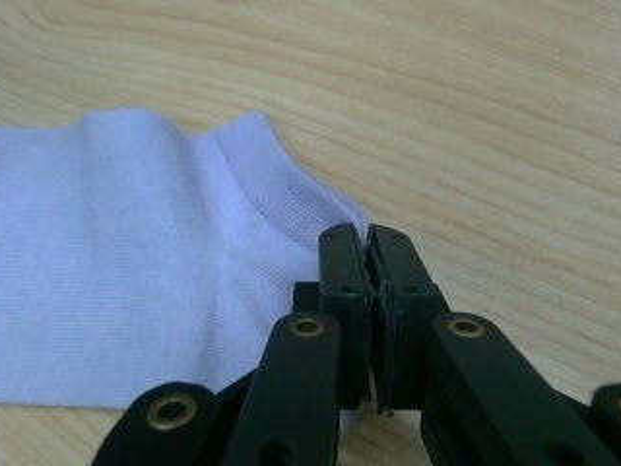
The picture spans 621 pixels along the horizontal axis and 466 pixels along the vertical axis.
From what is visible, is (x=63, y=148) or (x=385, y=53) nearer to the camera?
(x=63, y=148)

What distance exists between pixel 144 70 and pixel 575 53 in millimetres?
153

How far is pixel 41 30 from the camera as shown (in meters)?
0.169

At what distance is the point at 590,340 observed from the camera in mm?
103

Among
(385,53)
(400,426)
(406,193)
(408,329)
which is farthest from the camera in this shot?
(385,53)

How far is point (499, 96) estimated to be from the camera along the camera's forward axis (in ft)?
0.449

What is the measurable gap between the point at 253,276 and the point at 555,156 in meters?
0.098

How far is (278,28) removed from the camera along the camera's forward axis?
0.158m

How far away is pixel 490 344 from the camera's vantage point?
0.064 metres

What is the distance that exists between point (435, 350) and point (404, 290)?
12mm

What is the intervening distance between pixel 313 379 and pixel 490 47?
0.453 feet

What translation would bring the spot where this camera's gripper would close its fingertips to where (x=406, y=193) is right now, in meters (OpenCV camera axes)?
(0.016, -0.018, 0.013)

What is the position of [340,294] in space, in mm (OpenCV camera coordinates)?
(5, 11, 74)

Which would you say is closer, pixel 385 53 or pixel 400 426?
pixel 400 426

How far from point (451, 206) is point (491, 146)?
26 millimetres

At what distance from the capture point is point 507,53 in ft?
0.474

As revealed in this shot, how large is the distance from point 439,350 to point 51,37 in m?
0.184

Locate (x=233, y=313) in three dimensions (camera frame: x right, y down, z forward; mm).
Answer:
(-17, 18, 93)

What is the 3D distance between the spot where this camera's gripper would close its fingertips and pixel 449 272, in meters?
0.026

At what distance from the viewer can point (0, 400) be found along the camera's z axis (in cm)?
10.9

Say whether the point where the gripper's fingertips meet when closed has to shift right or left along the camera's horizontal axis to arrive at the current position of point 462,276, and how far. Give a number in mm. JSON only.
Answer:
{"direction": "right", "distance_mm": 29}

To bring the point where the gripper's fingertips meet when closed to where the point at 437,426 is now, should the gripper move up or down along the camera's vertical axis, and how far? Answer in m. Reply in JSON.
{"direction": "down", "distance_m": 0.026}

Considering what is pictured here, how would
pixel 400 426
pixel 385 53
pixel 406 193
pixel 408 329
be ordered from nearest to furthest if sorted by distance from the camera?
pixel 408 329 → pixel 400 426 → pixel 406 193 → pixel 385 53

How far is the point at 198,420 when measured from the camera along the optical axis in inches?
2.18

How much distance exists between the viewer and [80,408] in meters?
0.101

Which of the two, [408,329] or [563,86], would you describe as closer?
[408,329]

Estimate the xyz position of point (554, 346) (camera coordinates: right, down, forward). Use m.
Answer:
(0.061, 0.028, 0.103)
